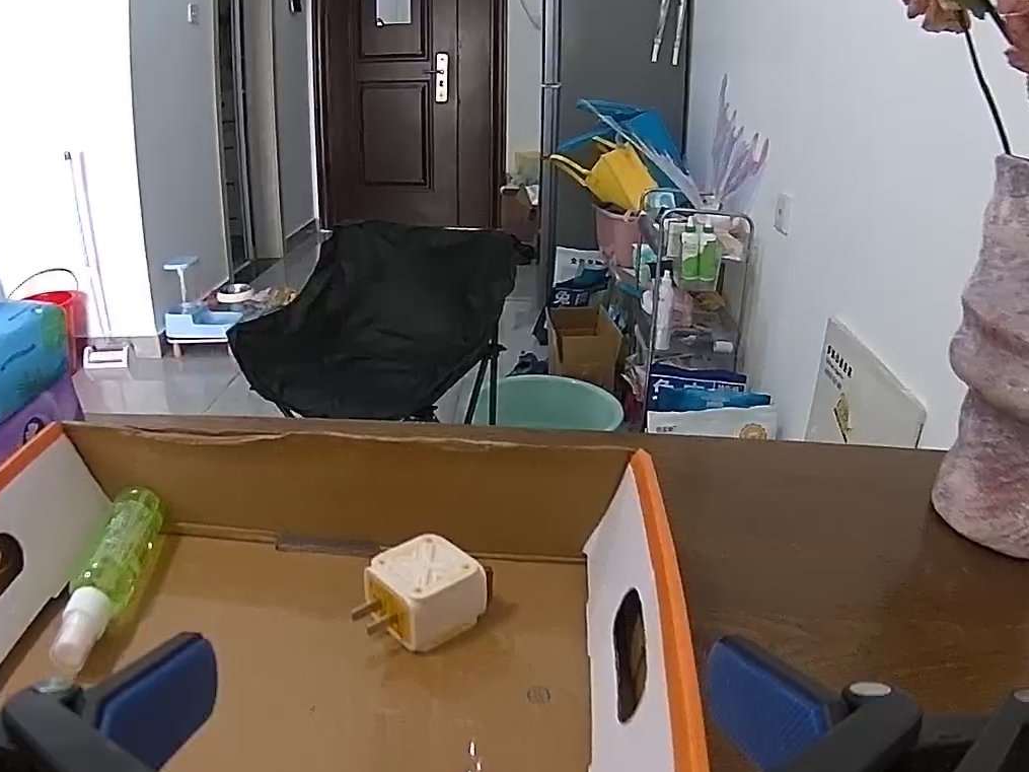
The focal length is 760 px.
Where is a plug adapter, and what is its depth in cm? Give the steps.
Position in the image: (427, 591)
Edges: (385, 550), (466, 631)
Apparent size = sqrt((466 - 385)^2 + (631 - 550)^2) = 115 px
True size ≈ 5.4 cm
Distance = focal length * true size / apparent size = 760 * 5.4 / 115 = 35.7 cm
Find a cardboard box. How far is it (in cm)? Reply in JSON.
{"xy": [649, 532], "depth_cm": 31.0}
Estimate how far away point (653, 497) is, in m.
0.32
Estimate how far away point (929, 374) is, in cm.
96.0
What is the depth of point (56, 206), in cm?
243.4
